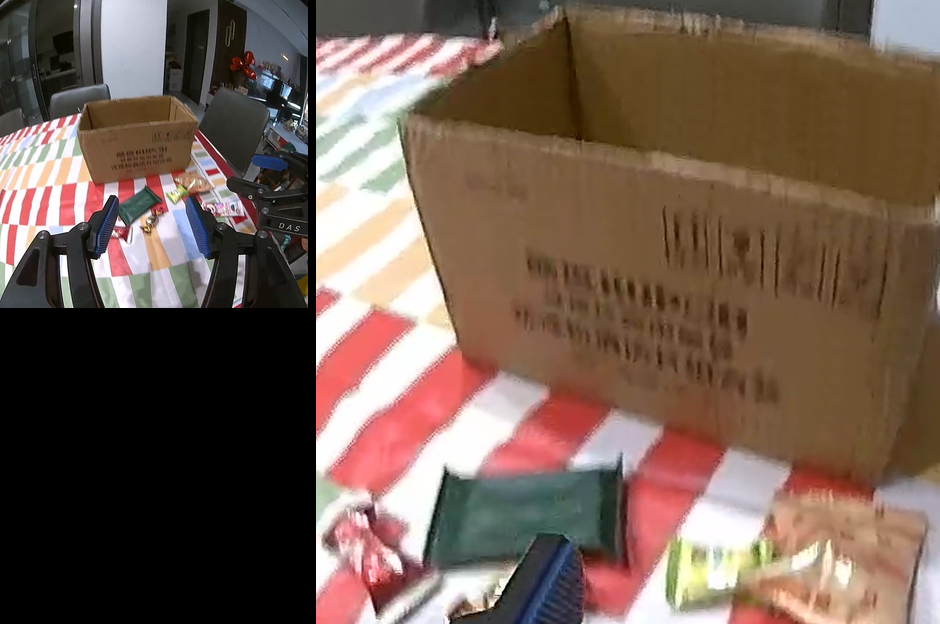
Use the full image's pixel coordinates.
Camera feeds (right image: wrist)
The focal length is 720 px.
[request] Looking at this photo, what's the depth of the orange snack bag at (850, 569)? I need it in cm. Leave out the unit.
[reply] 23.2
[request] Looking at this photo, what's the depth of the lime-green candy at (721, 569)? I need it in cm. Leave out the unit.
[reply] 26.7
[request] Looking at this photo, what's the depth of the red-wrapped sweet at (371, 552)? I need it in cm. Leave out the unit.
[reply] 28.3
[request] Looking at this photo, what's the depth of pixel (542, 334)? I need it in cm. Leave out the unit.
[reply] 33.8
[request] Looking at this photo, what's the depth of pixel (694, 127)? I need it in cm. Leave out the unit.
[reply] 39.2
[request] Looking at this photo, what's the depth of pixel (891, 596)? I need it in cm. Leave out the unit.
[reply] 22.8
